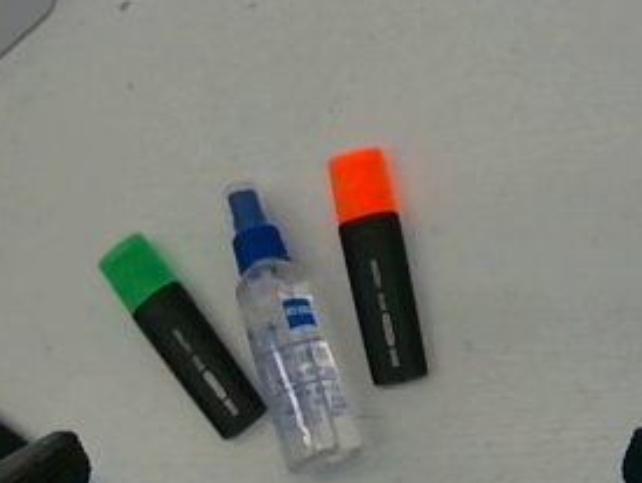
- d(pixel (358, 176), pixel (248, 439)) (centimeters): 13
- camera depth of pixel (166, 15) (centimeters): 48
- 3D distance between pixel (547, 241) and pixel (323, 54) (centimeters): 14
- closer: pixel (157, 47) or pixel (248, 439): pixel (248, 439)
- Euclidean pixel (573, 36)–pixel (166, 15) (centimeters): 20
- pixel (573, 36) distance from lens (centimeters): 42
